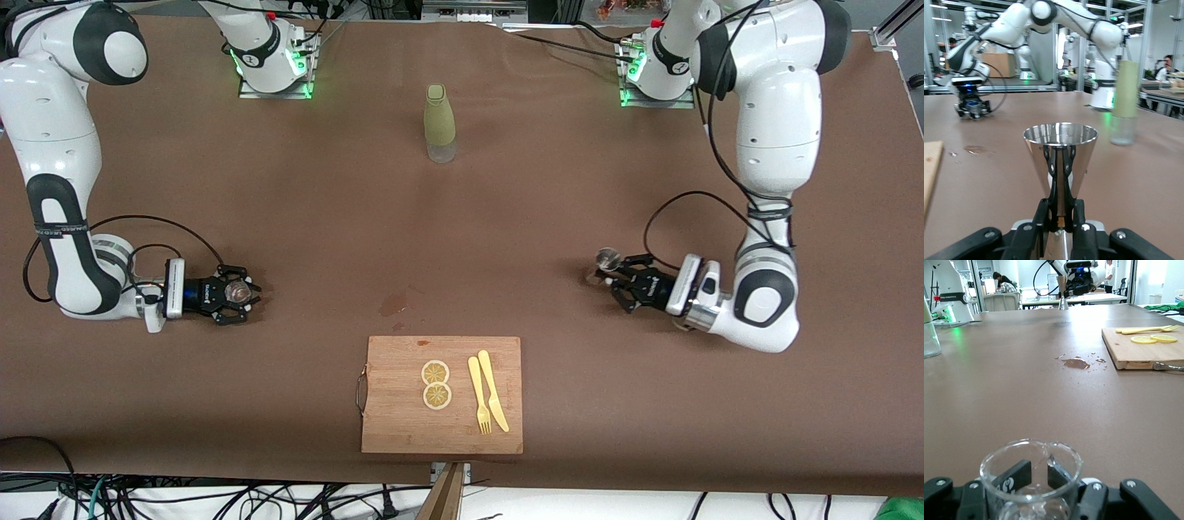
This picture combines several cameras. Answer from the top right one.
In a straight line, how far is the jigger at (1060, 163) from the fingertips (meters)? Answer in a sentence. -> I'd put it at 0.061 metres.
